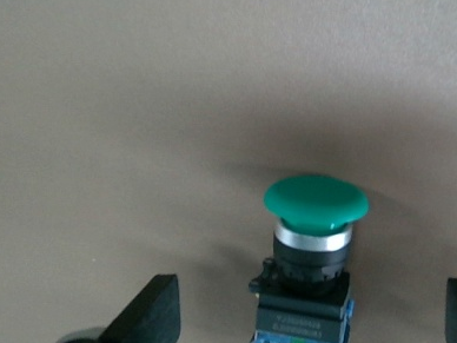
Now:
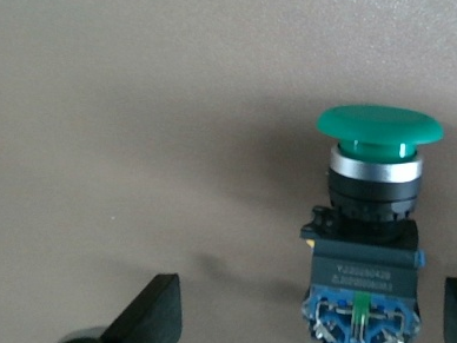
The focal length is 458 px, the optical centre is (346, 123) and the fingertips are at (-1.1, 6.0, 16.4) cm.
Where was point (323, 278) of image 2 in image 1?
[265, 325]
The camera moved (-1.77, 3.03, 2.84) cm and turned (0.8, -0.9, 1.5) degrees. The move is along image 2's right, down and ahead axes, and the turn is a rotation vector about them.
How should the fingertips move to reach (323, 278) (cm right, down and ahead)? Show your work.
Same point in image 1: (265, 325)
Lens distortion: small
Corrected for the turn = (265, 325) rotated by (-0.8, 0.9, -1.5) degrees = (277, 334)
Disparity in y = 334 - 278 = 56 px
Pixels from centre = 334 - 123 = 211 px
Depth = (focal length × move down - pixels from centre × move ahead) / disparity = (458 × 3.03 - 211 × 2.84) / 56 = (1387.74 - 599.24) / 56 = 788.5 / 56 = 14.1 cm
Right of the camera = (x - centre x) × depth / focal length = (323 - 346) × 14.1 / 458 = -0.7 cm
Down from the camera = (y - centre y) × depth / focal length = (278 - 123) × 14.1 / 458 = 4.8 cm
From the fingertips = (right, down, depth) - fingertips = (-0.7, 4.8, 14.1) - (-1.1, 6.0, 16.4) = (0.4, -1.2, -2.3) cm
If I closed now, would that point be between the fingertips? maybe
